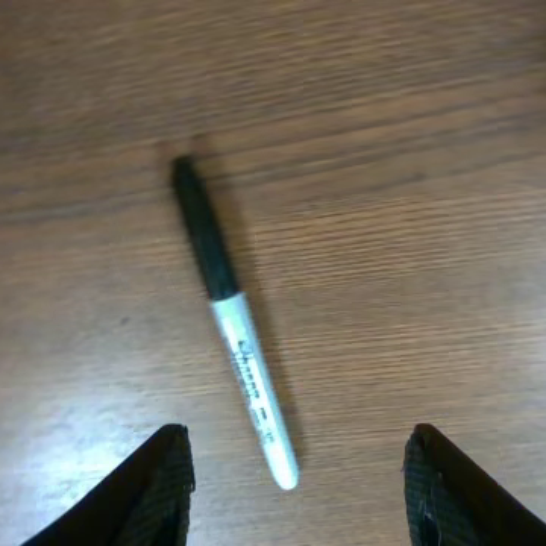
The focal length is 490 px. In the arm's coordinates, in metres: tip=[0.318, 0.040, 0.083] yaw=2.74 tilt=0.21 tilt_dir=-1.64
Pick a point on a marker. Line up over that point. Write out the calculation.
Marker: pixel (231, 310)
Going straight down, the gripper lands at: (319, 300)
Gap right in the picture ≈ -0.031 m
Gap up in the picture ≈ -0.001 m
Picture right, in the arm's axes = (cos(yaw), sin(yaw)) = (cos(2.74), sin(2.74)) = (-0.920, 0.391)
Picture up, in the arm's axes = (-sin(yaw), cos(yaw)) = (-0.391, -0.920)
Move = gap right × picture right + gap up × picture up = -0.031 × (-0.920, 0.391) + (-0.001) × (-0.391, -0.920) = (0.029, -0.011) m
Target = tip + move = (0.318, 0.040) + (0.029, -0.011) = (0.347, 0.029) m
Distance to move = √(0.029² + (-0.011)²) = 0.031 m
Lined up already (within 0.02 m)? 0.031 ≥ 0.02, so no
